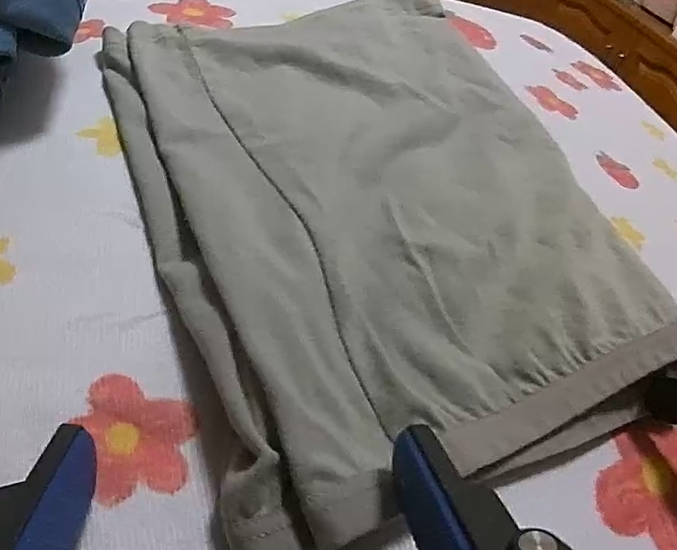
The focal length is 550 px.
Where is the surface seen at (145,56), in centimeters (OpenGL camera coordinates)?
(-8.6, 10.3, -23.4)

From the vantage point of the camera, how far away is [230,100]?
22.3 cm

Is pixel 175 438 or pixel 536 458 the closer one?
pixel 175 438

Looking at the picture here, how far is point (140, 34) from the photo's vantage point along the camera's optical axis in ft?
0.810

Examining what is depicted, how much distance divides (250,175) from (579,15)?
1.708 m

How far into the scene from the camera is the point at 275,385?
0.135 metres

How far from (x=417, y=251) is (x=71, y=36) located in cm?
15.4

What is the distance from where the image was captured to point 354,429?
0.133 meters

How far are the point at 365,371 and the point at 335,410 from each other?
17 mm

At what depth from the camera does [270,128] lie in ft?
0.704

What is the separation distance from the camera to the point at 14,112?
0.200 m

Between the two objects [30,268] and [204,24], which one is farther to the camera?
[204,24]

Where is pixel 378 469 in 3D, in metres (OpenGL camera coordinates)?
(0.010, -0.046, -0.126)

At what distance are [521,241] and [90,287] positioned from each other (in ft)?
0.489

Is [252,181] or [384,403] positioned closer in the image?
[384,403]

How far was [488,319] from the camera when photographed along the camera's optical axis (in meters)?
0.170

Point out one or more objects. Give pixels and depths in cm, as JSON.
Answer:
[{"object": "cluttered dresser", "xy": [656, 55], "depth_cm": 127.9}, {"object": "pants", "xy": [371, 198], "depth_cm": 19.7}]

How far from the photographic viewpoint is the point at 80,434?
10.5 centimetres
